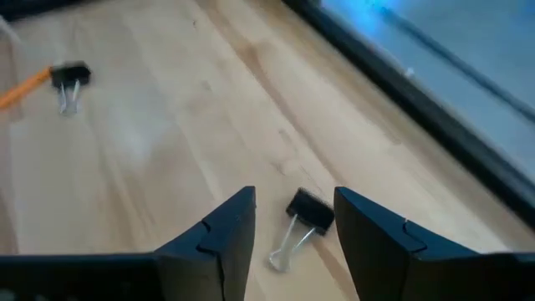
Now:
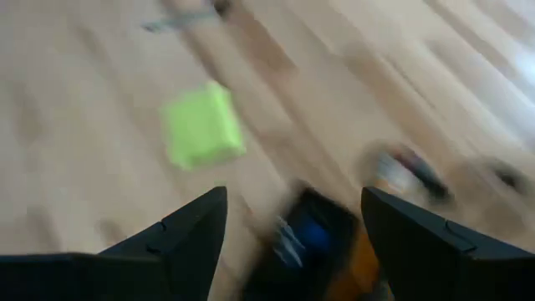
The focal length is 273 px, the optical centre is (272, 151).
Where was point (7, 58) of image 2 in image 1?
out of view
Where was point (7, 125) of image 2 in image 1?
out of view
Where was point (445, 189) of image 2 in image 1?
out of view
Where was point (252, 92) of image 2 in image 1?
out of view
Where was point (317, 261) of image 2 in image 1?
out of view
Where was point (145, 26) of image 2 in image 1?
out of view
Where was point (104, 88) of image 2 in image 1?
out of view
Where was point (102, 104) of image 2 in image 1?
out of view
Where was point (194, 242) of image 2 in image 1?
on the gripper
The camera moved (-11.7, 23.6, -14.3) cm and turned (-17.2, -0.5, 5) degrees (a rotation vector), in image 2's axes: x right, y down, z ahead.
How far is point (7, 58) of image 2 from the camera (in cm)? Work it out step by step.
Same point in image 1: out of view, so can't triangulate
Depth: about 33.1 cm
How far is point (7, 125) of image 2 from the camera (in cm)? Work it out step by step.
Same point in image 1: out of view, so can't triangulate
Depth: about 30.6 cm
